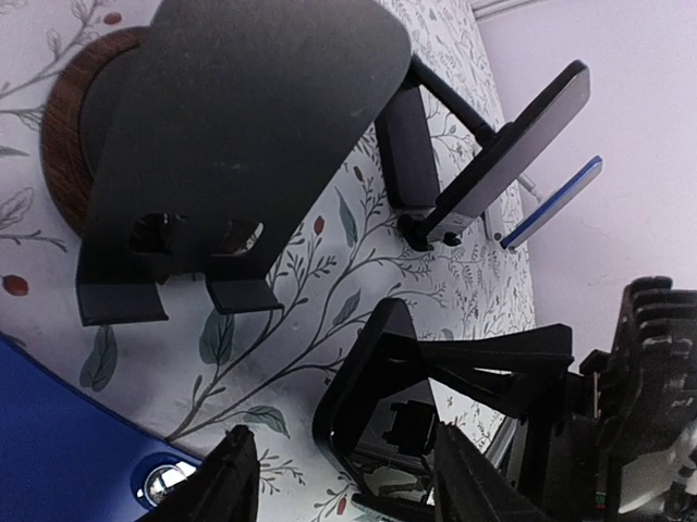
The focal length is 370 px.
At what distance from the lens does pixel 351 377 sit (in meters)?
0.121

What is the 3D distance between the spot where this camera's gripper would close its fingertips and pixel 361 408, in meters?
0.033

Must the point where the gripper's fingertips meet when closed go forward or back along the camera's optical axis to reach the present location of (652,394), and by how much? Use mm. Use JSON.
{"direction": "back", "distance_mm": 32}

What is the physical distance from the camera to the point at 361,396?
0.410 feet

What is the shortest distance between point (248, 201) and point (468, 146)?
13.67 inches

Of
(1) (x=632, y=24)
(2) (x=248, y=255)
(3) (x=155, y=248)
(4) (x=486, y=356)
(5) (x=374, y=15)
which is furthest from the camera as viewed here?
(1) (x=632, y=24)

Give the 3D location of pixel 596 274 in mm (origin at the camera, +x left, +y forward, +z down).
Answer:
(-451, 562, 34)

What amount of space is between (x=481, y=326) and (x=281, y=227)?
0.293 meters

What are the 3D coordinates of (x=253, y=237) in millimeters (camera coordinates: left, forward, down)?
(30, 120, -6)

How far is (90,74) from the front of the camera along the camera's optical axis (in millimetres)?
87

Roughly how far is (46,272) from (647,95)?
78.5 cm

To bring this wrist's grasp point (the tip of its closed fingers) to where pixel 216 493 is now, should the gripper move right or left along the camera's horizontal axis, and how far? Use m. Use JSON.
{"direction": "left", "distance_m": 0.027}

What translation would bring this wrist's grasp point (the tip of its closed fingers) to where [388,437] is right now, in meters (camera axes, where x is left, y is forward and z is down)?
(-0.018, 0.053, 0.027)

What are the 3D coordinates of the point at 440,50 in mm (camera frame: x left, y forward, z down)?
(-110, 373, -236)

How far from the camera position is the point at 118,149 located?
0.066 m

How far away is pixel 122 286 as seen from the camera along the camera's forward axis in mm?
92

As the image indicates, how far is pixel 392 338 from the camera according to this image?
5.61 inches

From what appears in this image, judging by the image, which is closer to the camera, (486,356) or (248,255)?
(248,255)

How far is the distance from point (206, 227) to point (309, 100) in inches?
1.76

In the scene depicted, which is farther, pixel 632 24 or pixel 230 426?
pixel 632 24

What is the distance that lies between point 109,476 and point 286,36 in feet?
0.413

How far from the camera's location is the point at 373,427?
13.6 centimetres

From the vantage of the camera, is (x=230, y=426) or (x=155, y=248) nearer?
(x=155, y=248)

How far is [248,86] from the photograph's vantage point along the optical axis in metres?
0.073

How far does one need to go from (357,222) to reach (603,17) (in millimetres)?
705

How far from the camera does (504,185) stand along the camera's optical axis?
23.5 cm

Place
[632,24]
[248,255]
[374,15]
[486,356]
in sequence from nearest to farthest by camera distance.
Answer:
1. [374,15]
2. [248,255]
3. [486,356]
4. [632,24]
